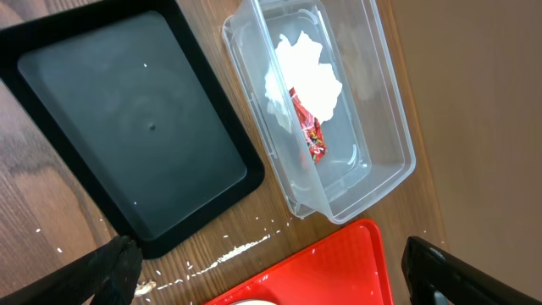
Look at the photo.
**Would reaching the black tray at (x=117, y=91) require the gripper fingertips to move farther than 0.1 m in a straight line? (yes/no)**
yes

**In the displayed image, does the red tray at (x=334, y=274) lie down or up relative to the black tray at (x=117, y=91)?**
down

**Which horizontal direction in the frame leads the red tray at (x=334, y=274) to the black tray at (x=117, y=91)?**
left

